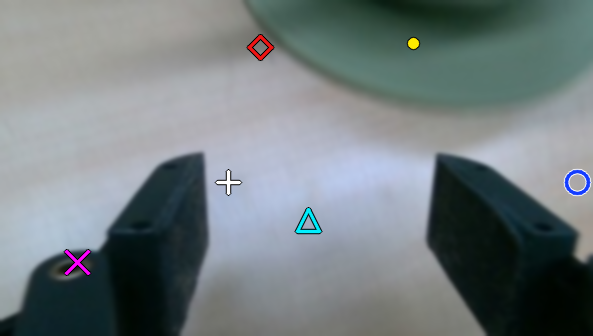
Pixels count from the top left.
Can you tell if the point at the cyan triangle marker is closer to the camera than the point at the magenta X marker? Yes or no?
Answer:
No.
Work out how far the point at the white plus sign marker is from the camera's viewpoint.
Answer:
5.2 inches.
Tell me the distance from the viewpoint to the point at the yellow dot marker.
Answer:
6.4 inches.
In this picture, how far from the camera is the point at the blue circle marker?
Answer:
5.6 inches.
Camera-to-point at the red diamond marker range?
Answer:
6.3 inches.
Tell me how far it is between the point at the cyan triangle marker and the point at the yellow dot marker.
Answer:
3.2 inches.
